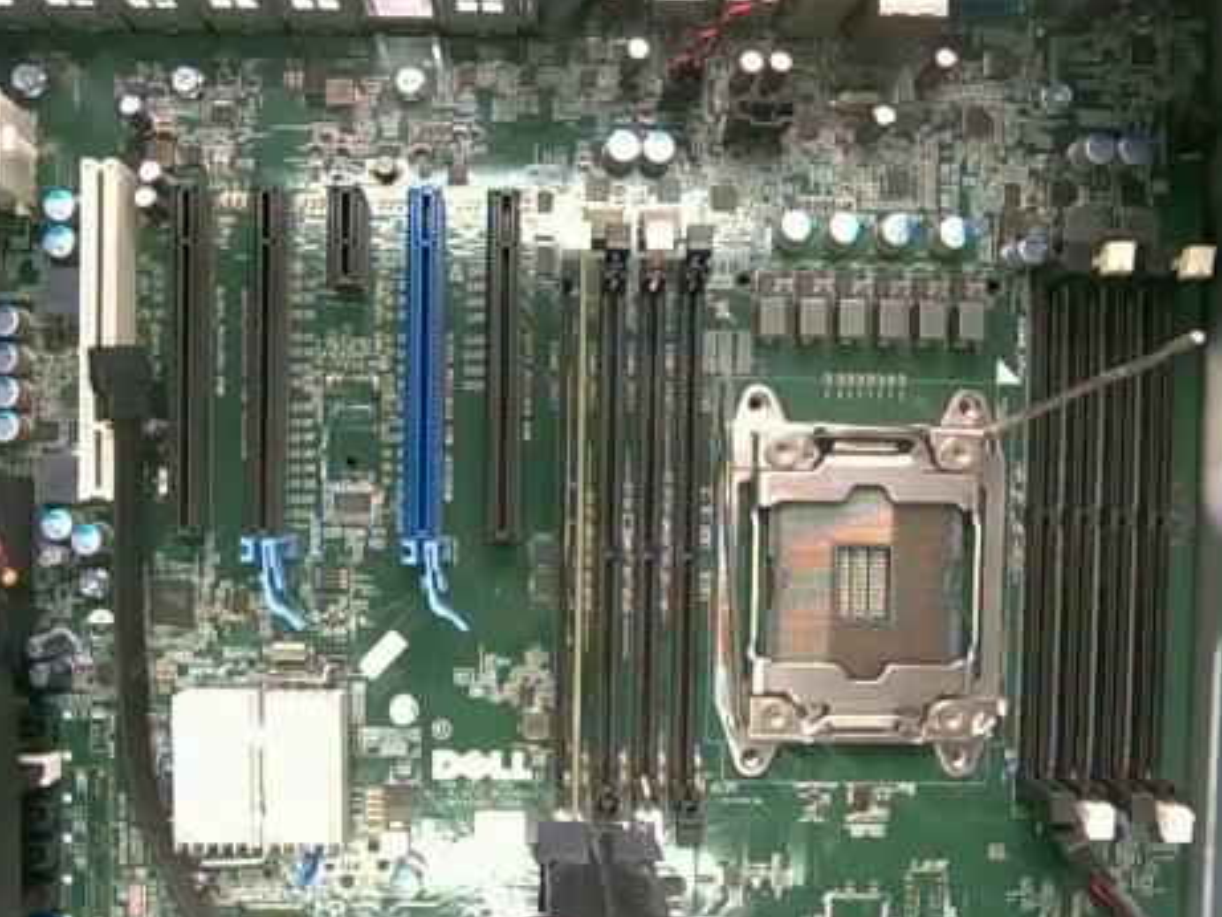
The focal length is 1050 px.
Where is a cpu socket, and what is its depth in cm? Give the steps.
Location: (860, 555)
Opposite edges: (857, 742), (862, 426)
Span in the image = sqrt((862 - 857)**2 + (742 - 426)**2) = 316 px
Actual span ~ 8.3 cm
Depth = focal length * actual span / span in the image = 1050 * 8.3 / 316 = 27.6 cm
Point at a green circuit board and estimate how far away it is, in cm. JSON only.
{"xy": [852, 841], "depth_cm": 28.1}
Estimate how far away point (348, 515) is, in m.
0.277
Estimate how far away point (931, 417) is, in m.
0.278
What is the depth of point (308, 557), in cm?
27.8
